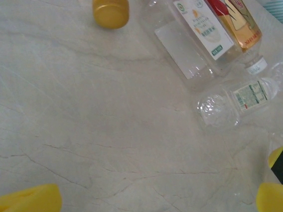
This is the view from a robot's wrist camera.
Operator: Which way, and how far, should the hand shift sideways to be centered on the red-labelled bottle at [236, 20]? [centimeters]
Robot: 11.6 centimeters right
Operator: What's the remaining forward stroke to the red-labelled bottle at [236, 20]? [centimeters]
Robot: roughly 24.8 centimeters
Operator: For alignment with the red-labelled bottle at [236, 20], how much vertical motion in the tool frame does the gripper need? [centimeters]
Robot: 7.9 centimeters up
